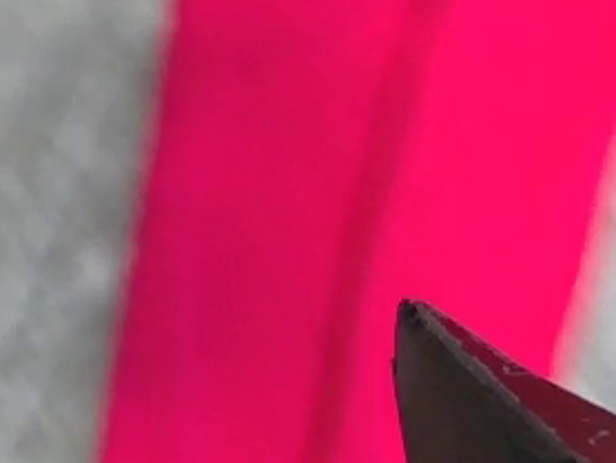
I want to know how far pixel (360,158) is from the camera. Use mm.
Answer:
roughly 338 mm
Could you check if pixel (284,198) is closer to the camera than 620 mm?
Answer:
yes
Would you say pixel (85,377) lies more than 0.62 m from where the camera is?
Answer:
no
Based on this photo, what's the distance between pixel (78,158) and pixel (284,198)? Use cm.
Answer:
roughly 7.9 cm
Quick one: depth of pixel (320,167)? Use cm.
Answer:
roughly 33.2 cm
